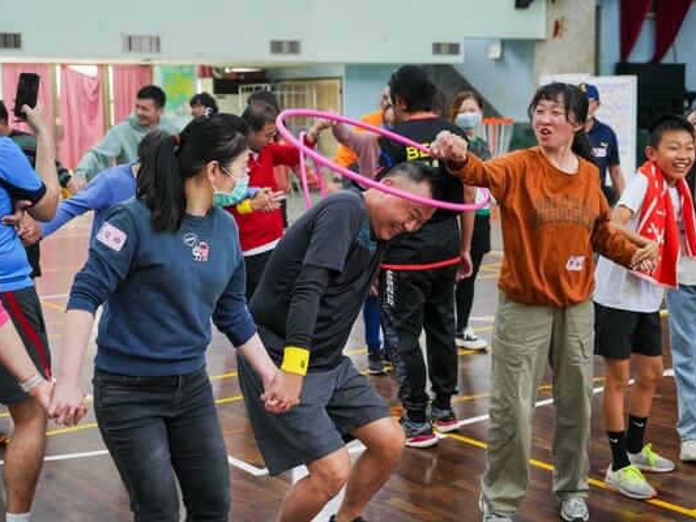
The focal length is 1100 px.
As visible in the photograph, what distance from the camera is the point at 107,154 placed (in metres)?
7.29

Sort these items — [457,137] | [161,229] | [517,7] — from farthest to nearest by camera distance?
[517,7]
[457,137]
[161,229]

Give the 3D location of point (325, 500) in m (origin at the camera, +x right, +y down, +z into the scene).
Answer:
(-0.08, 0.85, 3.90)

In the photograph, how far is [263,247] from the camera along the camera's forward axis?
6622 mm

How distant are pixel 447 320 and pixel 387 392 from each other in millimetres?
1158

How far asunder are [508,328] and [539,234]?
41 centimetres

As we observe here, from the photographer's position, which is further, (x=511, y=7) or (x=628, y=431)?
(x=511, y=7)

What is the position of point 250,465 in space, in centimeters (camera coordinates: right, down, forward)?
(-50, 104, 561)

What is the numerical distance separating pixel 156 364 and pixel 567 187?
6.13ft

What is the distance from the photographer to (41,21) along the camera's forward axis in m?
16.6

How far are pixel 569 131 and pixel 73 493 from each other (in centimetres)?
284

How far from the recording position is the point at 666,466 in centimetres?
541

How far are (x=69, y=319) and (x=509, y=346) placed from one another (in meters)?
1.91

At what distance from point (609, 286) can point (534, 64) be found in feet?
54.6

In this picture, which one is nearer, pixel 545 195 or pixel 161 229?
pixel 161 229

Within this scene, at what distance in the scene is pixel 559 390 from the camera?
4605 mm

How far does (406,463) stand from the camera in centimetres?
559

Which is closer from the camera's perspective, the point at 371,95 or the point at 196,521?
the point at 196,521

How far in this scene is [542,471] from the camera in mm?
5451

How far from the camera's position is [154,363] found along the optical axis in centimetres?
339

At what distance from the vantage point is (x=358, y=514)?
14.4ft

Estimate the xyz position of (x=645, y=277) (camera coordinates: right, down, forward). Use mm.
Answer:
(1329, 73, 4911)

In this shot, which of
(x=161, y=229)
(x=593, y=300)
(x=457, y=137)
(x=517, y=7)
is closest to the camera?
(x=161, y=229)
